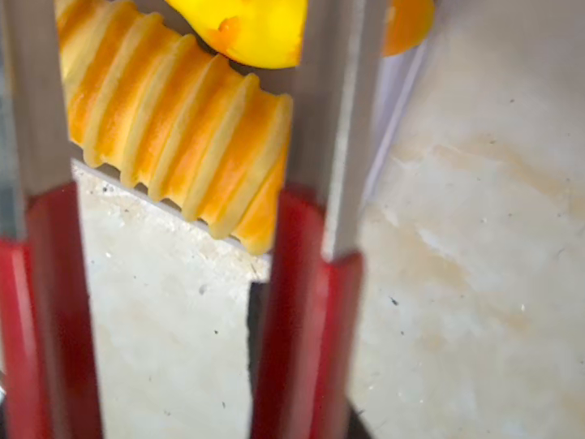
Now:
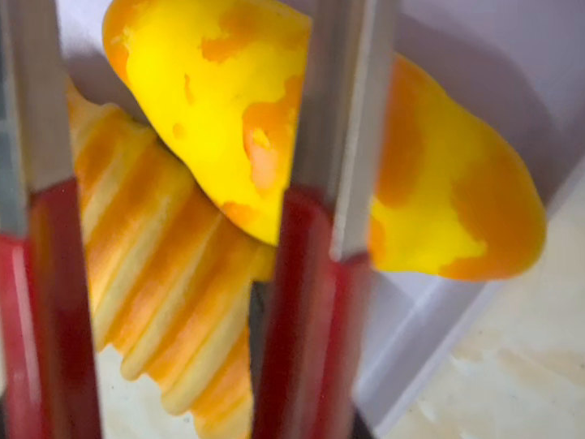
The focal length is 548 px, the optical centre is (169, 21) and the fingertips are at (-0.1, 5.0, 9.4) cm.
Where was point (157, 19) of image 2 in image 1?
out of view
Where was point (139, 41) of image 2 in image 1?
out of view
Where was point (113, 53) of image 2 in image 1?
out of view
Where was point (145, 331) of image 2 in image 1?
[159, 157]
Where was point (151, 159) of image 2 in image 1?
[156, 33]
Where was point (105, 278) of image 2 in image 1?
[124, 133]
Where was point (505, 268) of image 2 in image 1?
[406, 44]
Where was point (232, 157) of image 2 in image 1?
out of view
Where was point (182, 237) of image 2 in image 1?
[183, 79]
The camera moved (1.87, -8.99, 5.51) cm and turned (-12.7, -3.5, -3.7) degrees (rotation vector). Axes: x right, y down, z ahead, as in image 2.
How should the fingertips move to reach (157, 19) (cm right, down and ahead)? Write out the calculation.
Match in image 1: out of view, so can't triangulate
Estimated depth ≈ 15.2 cm
Right of the camera = (x - centre x) · depth / focal length = (157 - 169) · 15.2 / 548 = -0.3 cm
Down from the camera = (y - centre y) · depth / focal length = (19 - 21) · 15.2 / 548 = -0.1 cm
From the fingertips = (right, down, depth) - fingertips = (-0.3, -0.1, 15.2) - (-0.1, 5.0, 9.4) = (-0.2, -5.1, 5.8) cm
Between the fingers? no
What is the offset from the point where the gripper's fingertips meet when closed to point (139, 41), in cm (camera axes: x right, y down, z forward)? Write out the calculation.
Match in image 1: out of view, so can't triangulate
Estimated depth ≈ 15.4 cm
Right of the camera = (x - centre x) · depth / focal length = (139 - 169) · 15.4 / 548 = -0.8 cm
Down from the camera = (y - centre y) · depth / focal length = (41 - 21) · 15.4 / 548 = 0.6 cm
From the fingertips = (right, down, depth) - fingertips = (-0.8, 0.6, 15.4) - (-0.1, 5.0, 9.4) = (-0.7, -4.4, 6.0) cm
Between the fingers? no
